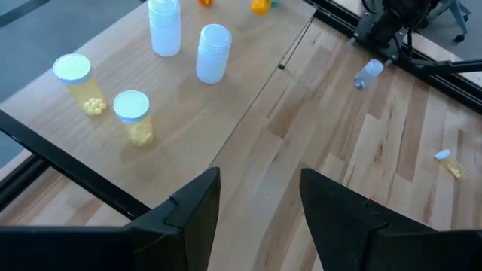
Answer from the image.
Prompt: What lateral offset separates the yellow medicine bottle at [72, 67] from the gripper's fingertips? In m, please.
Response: left by 0.146

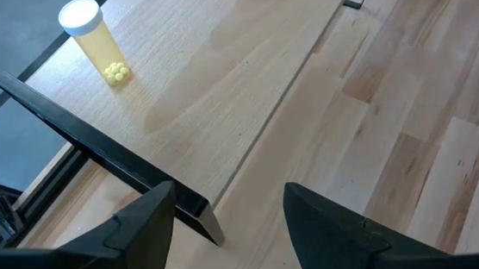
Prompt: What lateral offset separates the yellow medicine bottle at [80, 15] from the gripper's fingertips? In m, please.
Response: left by 0.092

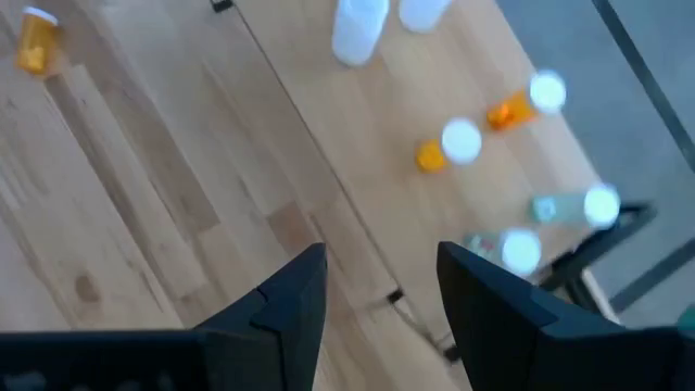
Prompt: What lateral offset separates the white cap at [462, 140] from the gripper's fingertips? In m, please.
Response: right by 0.056

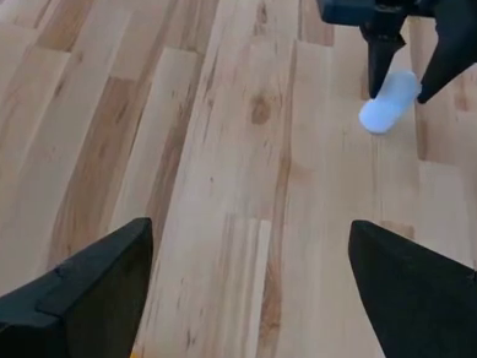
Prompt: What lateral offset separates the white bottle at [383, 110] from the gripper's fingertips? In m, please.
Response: right by 0.135

